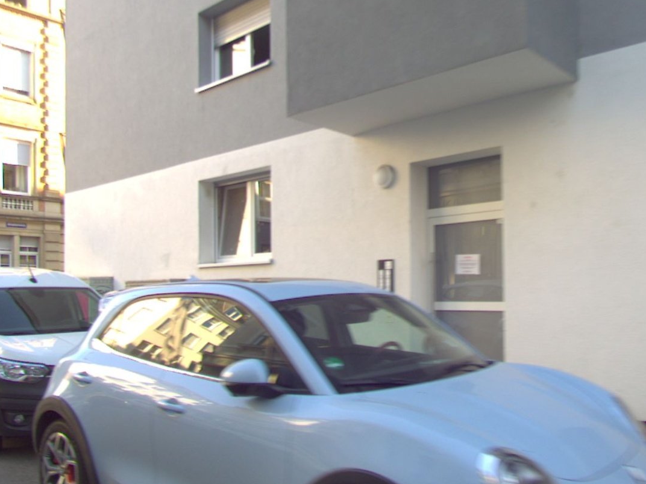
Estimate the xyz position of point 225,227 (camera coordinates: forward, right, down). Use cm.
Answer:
(989, -154, -22)

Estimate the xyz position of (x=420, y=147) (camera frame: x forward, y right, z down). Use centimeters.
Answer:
(667, 110, -102)

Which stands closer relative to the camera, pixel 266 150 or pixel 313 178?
pixel 313 178

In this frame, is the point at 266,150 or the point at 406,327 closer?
the point at 406,327

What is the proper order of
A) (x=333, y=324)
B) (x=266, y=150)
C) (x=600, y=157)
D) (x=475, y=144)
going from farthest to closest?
(x=266, y=150)
(x=475, y=144)
(x=600, y=157)
(x=333, y=324)

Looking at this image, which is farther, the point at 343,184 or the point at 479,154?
the point at 343,184

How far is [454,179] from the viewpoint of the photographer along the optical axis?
22.0ft

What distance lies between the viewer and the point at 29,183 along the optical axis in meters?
26.2

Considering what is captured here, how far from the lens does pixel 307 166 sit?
26.1ft

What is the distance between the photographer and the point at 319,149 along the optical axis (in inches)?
308

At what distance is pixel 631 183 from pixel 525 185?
1.01 meters

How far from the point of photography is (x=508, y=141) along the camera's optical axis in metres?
5.87

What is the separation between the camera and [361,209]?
23.8 feet

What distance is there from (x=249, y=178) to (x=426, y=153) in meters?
3.59

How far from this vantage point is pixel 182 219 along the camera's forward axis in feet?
32.9

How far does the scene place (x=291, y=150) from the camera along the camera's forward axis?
8.20 meters

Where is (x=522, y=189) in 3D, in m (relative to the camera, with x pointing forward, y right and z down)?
(5.71, 1.94, -0.50)

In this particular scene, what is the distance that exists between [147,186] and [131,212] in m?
0.70

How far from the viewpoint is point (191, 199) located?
9873 mm

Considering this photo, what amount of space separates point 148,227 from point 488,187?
21.4 feet

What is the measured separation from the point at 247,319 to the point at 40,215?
84.4 ft

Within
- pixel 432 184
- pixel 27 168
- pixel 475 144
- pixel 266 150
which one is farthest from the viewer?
pixel 27 168

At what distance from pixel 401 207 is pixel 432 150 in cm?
72
